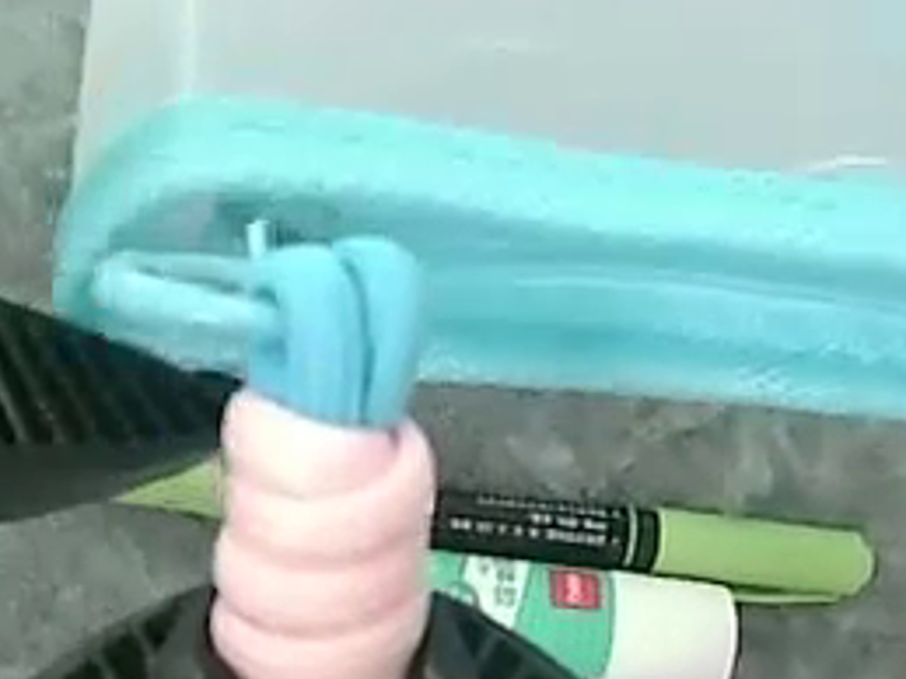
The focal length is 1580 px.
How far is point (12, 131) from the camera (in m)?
0.288
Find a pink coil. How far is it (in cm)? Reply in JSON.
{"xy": [323, 540], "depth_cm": 12.2}
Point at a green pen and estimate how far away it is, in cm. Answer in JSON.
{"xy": [774, 565], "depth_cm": 28.8}
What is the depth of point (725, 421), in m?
0.297
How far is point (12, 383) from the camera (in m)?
0.141
